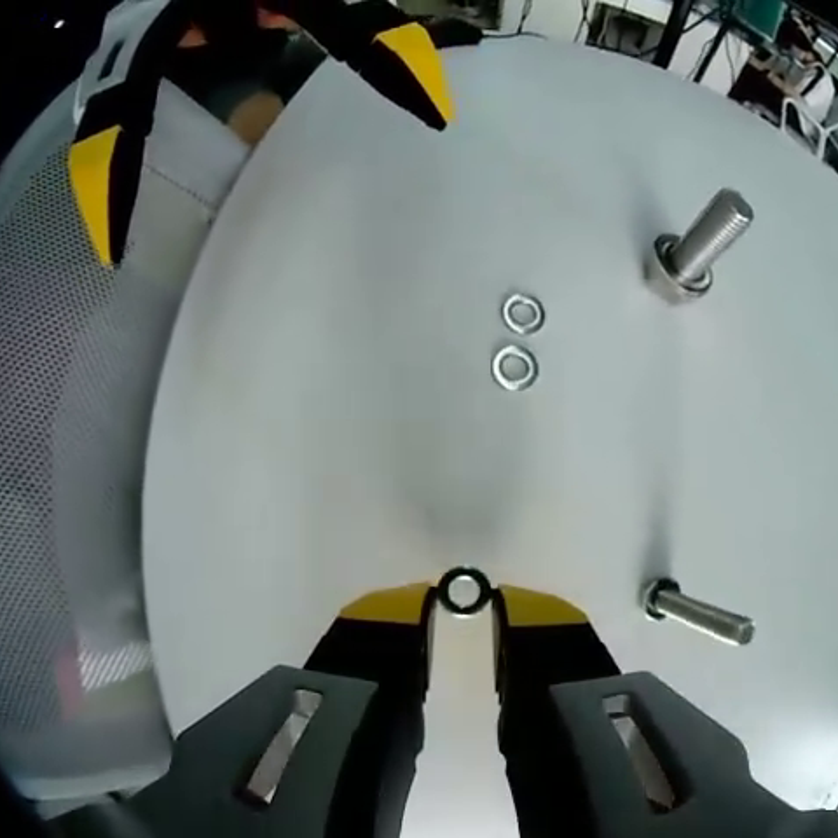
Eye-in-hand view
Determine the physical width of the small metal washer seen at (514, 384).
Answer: 0.7 inches
